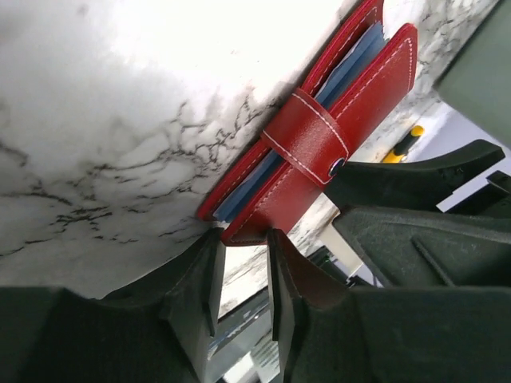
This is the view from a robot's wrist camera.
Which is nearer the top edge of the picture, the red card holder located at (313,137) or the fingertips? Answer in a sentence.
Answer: The red card holder located at (313,137) is nearer the top of the picture than the fingertips.
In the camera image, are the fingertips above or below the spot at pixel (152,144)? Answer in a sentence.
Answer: The fingertips appear below the spot at pixel (152,144) in the camera image.
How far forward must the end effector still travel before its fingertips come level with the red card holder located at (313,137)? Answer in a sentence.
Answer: The fingertips would come level with the red card holder located at (313,137) after a forward move of 0.5 centimeters.
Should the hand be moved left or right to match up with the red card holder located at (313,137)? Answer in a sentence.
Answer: Aligning the TCP with the red card holder located at (313,137) requires a shift to the right.
